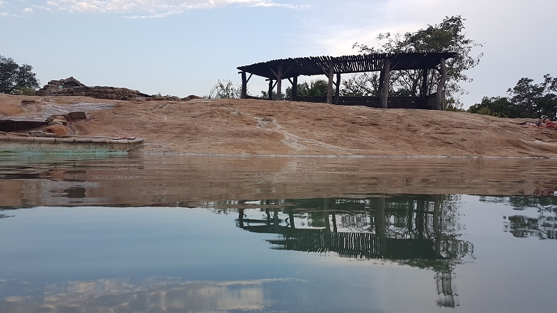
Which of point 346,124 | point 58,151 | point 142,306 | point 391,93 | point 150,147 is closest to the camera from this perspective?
point 142,306

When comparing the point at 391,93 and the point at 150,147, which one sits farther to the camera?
the point at 391,93

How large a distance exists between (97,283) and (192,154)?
28.2ft

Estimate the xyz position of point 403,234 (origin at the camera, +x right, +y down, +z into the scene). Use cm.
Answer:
(58, 36, 194)

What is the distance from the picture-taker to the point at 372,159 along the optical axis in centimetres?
920

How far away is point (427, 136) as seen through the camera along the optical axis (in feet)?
45.4

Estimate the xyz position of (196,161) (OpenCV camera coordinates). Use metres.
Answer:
(-1.40, 0.09, 7.20)

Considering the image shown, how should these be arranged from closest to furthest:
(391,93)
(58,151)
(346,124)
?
(58,151), (346,124), (391,93)

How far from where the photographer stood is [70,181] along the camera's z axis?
12.1 feet

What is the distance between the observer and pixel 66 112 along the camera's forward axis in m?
14.0

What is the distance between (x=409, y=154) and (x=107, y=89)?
13454mm

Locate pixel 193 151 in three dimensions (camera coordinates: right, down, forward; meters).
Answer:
(-2.05, -0.13, 10.12)

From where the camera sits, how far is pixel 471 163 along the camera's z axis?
8.95 meters

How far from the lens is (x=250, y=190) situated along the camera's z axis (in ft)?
10.9

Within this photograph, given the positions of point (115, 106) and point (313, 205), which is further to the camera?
point (115, 106)

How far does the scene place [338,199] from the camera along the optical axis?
290cm

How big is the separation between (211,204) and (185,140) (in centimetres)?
914

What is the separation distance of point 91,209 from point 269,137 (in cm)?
969

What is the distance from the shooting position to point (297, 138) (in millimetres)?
12172

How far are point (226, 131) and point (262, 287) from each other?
11.1 meters

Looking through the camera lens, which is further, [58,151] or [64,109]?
[64,109]

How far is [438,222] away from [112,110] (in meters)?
13.9

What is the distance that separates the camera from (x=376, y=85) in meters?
30.7
